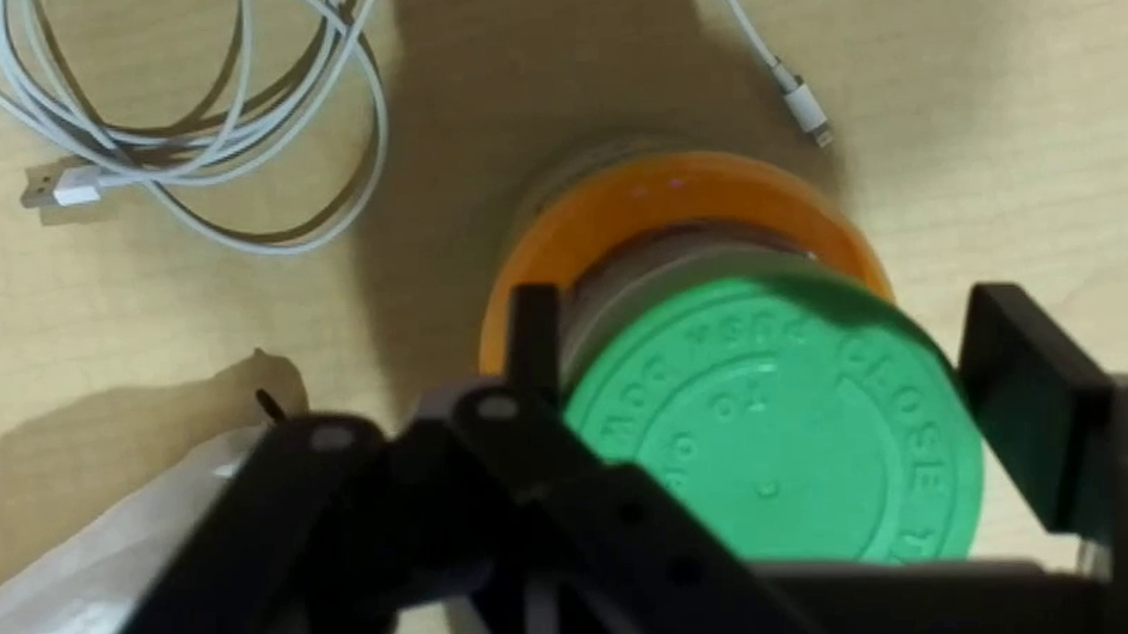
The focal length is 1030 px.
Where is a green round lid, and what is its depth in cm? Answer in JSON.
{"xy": [773, 392], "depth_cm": 16.4}
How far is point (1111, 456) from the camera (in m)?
0.110
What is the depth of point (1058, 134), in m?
0.359
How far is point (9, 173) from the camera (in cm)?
34.2
